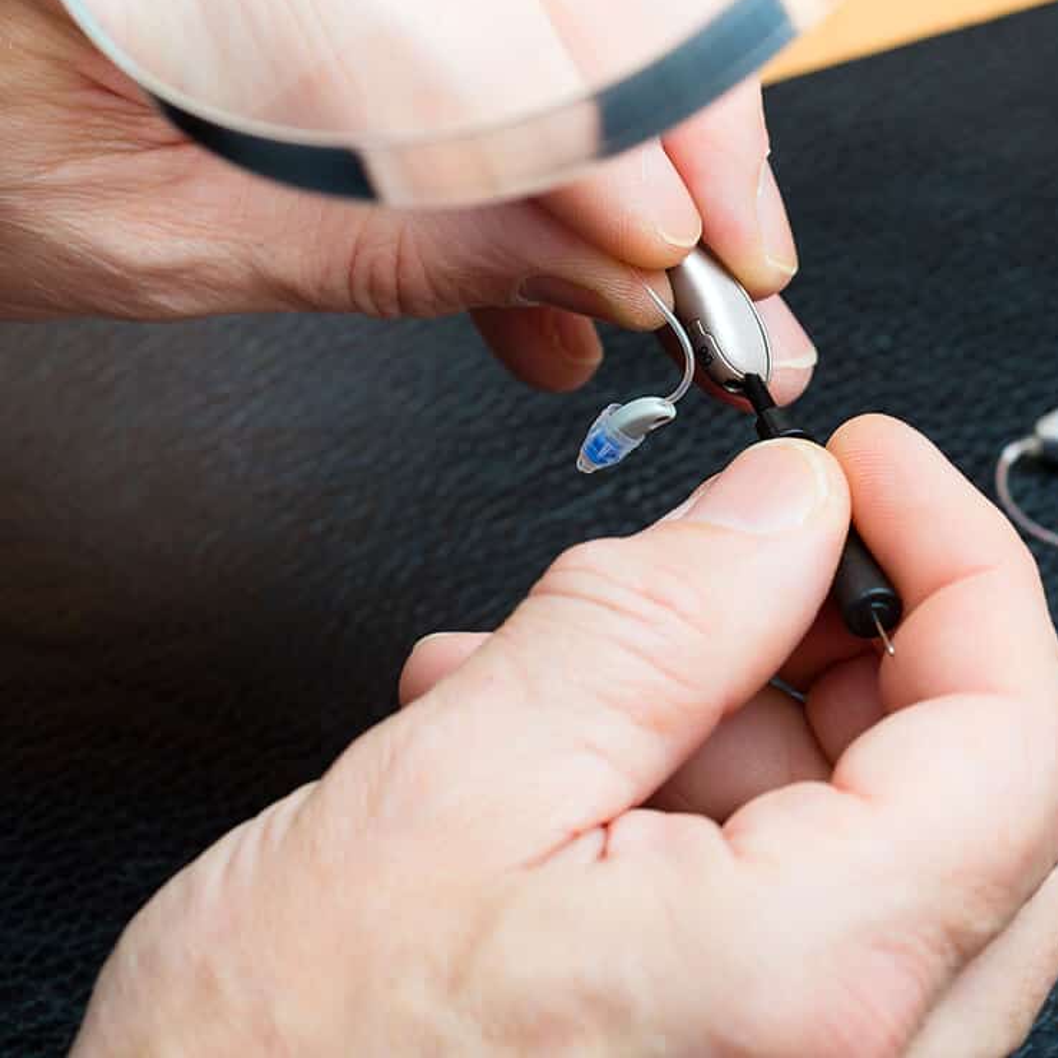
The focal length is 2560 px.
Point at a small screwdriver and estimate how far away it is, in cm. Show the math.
Pixel: (856, 561)
Endpoints: (750, 374), (893, 653)
Apparent size = sqrt((893 - 750)^2 + (653 - 374)^2) = 314 px
Physical size: about 3.9 cm
Distance = focal length * physical size / apparent size = 2560 * 3.9 / 314 = 31.8 cm
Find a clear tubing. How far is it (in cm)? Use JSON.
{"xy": [1054, 535], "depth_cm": 39.2}
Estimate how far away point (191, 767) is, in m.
0.369
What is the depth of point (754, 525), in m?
0.304
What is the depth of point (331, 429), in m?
0.417
